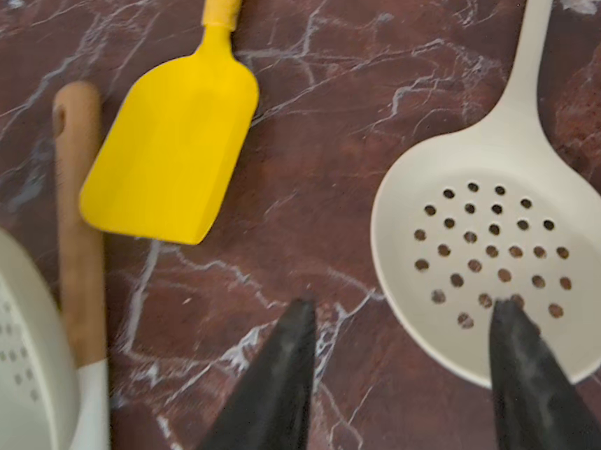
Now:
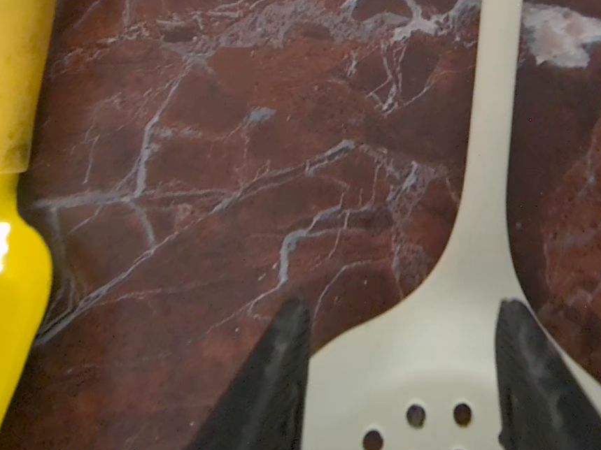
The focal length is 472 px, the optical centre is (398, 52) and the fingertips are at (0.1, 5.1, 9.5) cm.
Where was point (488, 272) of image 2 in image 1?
[523, 120]
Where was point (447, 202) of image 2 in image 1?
[499, 81]
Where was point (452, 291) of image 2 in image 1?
[498, 127]
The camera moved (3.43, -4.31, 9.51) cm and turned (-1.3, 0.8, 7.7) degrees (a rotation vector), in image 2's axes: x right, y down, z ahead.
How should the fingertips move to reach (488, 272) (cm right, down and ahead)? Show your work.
Match in image 1: (523, 120)
Lens distortion: small
Without the rotation = (523, 120) rotated by (1.3, -0.8, -7.7) degrees = (523, 92)
Parallax in y = 92 − 272 = -180 px
Pixels from centre = 92 − 52 = 40 px
Depth = (focal length × move down − pixels from centre × move ahead) ÷ parallax = (472 × (-4.31) − 40 × 9.51) ÷ (-180) = (-2034.32 − 380.4) ÷ (-180) = -2414.72 ÷ (-180) = 13.4 cm
Right of the camera ≈ 2.6 cm
Down from the camera ≈ 5.8 cm
From the fingertips = (right, down, depth) − fingertips = (2.6, 5.8, 13.4) − (0.1, 5.1, 9.5) = (2.5, 0.7, 3.9) cm
Between the fingers? no
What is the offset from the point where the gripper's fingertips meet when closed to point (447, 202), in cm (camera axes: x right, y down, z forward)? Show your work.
Match in image 1: (499, 81)
Lens distortion: small
Without the rotation = (499, 81) rotated by (1.3, -0.8, -7.7) degrees = (494, 57)
Parallax in y = 57 − 202 = -145 px
Pixels from centre = 57 − 52 = 5 px
Depth = (focal length × move down − pixels from centre × move ahead) ÷ parallax = (472 × (-4.31) − 5 × 9.51) ÷ (-145) = (-2034.32 − 47.55) ÷ (-145) = -2081.87 ÷ (-145) = 14.4 cm
Right of the camera ≈ 1.5 cm
Down from the camera ≈ 4.2 cm
From the fingertips = (right, down, depth) − fingertips = (1.5, 4.2, 14.4) − (0.1, 5.1, 9.5) = (1.4, -0.9, 4.9) cm
Between the fingers? no
